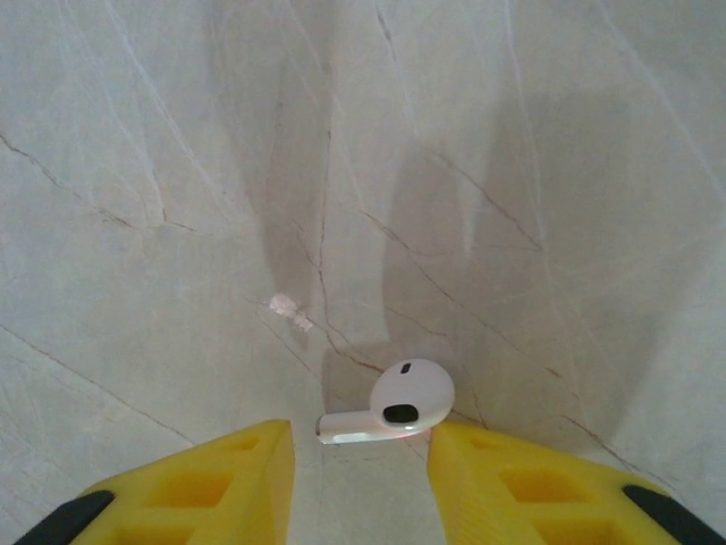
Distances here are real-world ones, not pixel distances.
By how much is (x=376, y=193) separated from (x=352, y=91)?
0.019 meters

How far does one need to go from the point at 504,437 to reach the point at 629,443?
2.2 centimetres

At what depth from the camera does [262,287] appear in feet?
0.318

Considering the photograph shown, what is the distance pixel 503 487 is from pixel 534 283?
0.112 ft

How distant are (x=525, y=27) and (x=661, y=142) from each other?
0.091 feet

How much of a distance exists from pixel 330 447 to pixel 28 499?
11.5 centimetres

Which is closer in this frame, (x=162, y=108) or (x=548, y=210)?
(x=548, y=210)

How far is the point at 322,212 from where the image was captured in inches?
3.49

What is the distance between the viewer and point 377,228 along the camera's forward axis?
0.281ft

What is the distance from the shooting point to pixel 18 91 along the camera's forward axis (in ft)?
0.352

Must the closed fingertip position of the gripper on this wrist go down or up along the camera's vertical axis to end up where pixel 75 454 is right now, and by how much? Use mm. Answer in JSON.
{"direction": "down", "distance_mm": 19}

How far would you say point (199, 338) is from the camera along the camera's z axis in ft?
0.347

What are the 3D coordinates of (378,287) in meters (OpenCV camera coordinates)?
(0.004, 0.003, 0.088)

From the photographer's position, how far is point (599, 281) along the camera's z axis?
7.5 centimetres

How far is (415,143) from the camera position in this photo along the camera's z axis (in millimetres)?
80

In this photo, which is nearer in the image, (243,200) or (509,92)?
(509,92)

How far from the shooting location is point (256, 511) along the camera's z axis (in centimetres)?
6.4

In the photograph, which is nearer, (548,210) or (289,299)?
(548,210)

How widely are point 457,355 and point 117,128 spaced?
0.294ft

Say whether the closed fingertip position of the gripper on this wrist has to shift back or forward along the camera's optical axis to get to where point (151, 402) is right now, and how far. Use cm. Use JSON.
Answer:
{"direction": "forward", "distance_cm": 2.3}

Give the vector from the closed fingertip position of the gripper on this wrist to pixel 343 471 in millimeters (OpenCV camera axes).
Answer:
(-5, 10, 8)

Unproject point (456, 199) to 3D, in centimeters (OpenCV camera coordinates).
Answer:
(1.8, -1.3, 8.0)

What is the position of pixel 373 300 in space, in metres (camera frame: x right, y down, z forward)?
(0.003, 0.005, 0.089)

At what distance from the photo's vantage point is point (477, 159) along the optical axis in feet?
0.252

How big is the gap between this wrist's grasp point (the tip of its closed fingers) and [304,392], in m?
0.017
